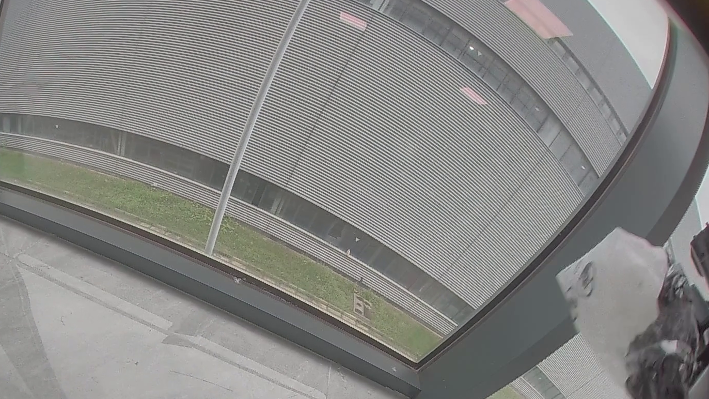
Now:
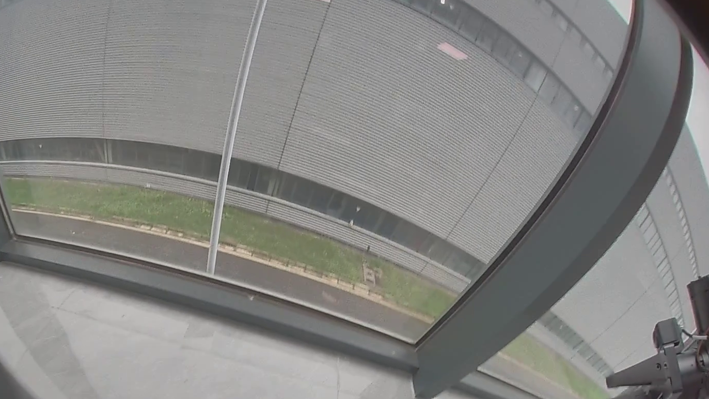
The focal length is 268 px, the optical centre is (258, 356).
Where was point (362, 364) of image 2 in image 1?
[356, 378]
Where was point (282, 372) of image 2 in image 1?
[262, 373]
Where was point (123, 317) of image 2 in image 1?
[84, 279]
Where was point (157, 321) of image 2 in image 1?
[122, 290]
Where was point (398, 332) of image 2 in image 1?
[400, 348]
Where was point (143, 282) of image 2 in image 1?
[115, 244]
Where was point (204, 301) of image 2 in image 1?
[182, 275]
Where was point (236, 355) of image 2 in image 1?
[209, 343]
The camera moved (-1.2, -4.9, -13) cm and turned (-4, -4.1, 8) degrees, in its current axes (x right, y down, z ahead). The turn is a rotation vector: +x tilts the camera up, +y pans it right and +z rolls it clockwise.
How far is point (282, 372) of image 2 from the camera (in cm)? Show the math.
Same point in image 1: (262, 373)
Lens distortion: small
Corrected for the turn = (262, 373) rotated by (4, 4.1, -8) degrees = (282, 352)
Parallax in y = 352 − 372 = -20 px
Pixels from centre = 352 − 356 = -4 px
Depth = (focal length × move down − pixels from centre × move ahead) ÷ parallax = (268 × (-4.9) − (-4) × (-13)) ÷ (-20) = (-1313.2 − 52) ÷ (-20) = -1365.2 ÷ (-20) = 68.3 cm
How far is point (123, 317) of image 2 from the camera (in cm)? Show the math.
Same point in image 1: (84, 279)
Lens distortion: too large to triangulate
Estimated depth ≈ 65.4 cm
